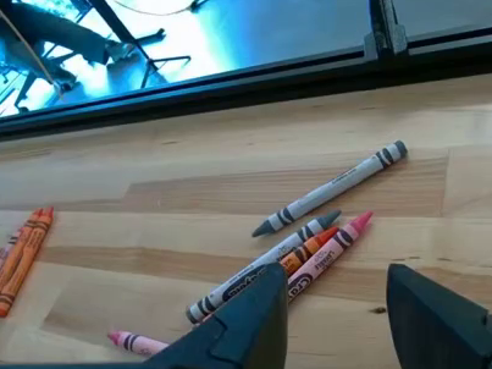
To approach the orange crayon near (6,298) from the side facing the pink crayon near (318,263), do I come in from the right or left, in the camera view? right
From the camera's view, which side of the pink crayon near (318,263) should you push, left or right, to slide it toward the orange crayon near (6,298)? right
